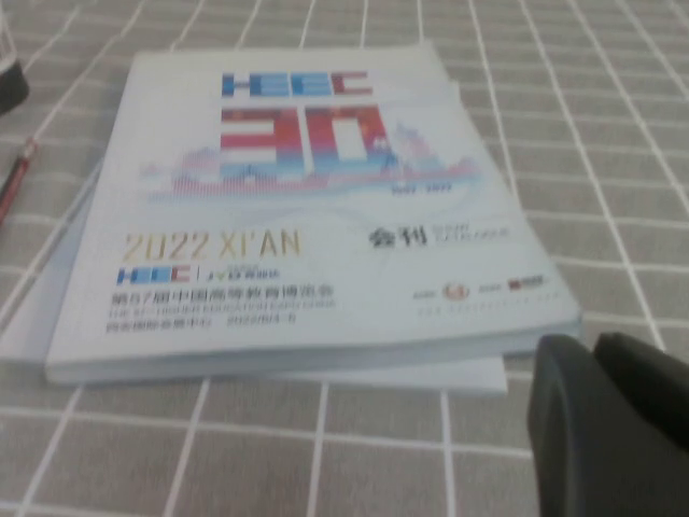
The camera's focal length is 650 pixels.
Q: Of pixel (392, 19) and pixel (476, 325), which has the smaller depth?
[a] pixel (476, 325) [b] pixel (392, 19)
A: [a] pixel (476, 325)
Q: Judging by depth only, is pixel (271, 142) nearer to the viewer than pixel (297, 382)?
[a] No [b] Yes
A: [a] No
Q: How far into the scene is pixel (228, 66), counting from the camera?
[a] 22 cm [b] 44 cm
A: [b] 44 cm
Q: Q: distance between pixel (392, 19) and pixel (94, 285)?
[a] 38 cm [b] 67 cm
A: [a] 38 cm
